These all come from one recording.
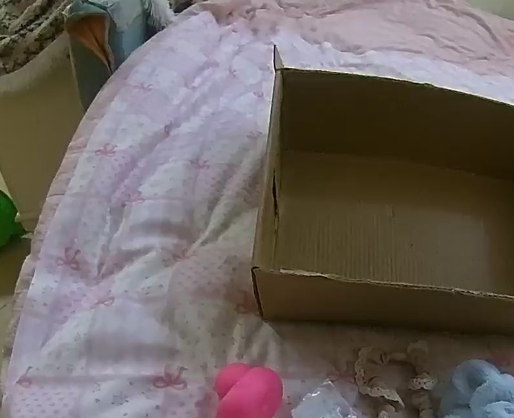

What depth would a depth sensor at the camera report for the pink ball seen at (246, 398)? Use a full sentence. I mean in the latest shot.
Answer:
The scene depth at the pink ball seen at (246, 398) is 21.0 centimetres.
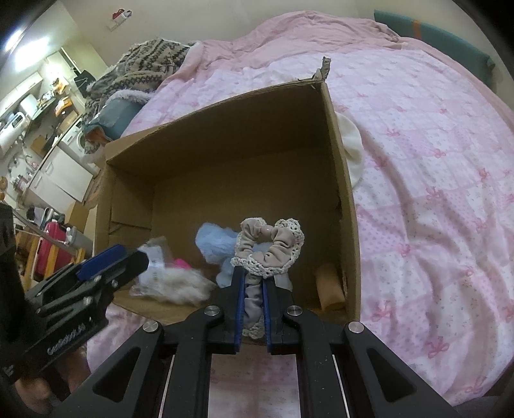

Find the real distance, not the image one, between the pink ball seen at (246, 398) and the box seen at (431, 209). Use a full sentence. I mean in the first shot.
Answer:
The actual distance between the pink ball seen at (246, 398) and the box seen at (431, 209) is close to 25.3 centimetres.
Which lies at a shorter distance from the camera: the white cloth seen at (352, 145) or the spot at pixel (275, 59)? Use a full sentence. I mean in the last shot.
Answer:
Of the spot at pixel (275, 59) and the white cloth seen at (352, 145), the one nearer the lens is the white cloth seen at (352, 145).
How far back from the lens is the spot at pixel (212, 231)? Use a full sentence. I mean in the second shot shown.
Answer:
In camera coordinates, the spot at pixel (212, 231) has a depth of 18.0 centimetres.
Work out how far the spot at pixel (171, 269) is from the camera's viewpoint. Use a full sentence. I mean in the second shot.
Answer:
Looking through the camera, the spot at pixel (171, 269) is about 19.6 centimetres away.
